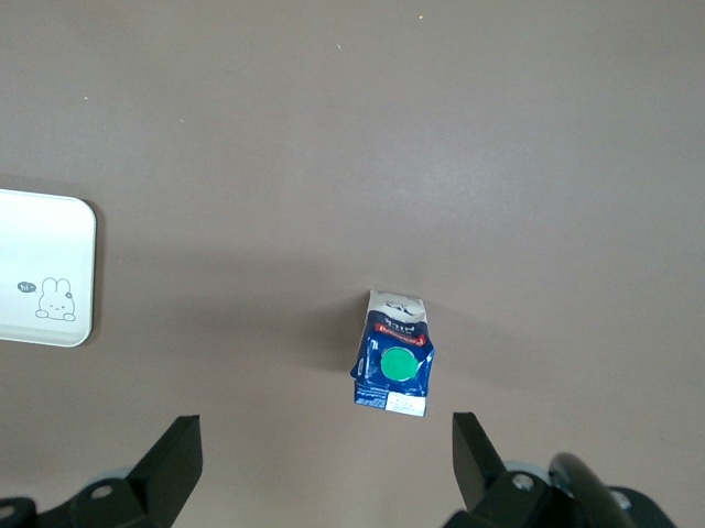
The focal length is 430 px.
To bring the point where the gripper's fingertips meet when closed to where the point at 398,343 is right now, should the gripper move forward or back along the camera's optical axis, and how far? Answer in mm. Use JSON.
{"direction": "forward", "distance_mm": 264}

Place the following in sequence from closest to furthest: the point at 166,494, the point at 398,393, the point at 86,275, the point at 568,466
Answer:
the point at 166,494 → the point at 568,466 → the point at 398,393 → the point at 86,275

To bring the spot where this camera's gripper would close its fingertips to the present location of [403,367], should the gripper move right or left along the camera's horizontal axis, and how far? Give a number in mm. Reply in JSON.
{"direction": "right", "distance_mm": 58}

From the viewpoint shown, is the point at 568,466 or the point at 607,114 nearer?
the point at 568,466

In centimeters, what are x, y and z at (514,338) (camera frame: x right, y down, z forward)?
(22.7, 10.3, 60.6)

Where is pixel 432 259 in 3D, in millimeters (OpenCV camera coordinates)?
(108, -9, 597)

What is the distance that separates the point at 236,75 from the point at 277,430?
512mm

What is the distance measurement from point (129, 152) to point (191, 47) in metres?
0.168

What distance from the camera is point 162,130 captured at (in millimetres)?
591

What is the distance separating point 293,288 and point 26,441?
0.483 m

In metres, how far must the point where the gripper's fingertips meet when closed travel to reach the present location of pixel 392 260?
0.446

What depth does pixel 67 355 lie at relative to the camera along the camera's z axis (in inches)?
24.93

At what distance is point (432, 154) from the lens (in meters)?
0.581

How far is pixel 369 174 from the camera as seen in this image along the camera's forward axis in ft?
1.928

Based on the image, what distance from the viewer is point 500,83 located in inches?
22.33

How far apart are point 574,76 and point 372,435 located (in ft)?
1.882

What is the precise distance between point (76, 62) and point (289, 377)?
1.754ft

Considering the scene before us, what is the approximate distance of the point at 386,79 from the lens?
57.2 cm

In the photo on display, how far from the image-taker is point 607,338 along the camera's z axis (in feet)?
1.971

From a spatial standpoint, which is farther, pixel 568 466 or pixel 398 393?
pixel 398 393

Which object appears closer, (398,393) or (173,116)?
(398,393)

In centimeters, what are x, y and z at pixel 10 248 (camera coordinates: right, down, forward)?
(-50.1, -2.6, 61.3)

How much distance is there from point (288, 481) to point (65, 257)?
18.31 inches

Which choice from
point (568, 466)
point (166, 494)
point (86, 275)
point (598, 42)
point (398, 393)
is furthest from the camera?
point (86, 275)

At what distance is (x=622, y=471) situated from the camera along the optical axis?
0.622 meters

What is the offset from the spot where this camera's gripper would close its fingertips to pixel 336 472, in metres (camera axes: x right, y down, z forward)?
(-0.017, 0.252, 0.476)

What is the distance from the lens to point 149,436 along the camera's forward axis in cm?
64.4
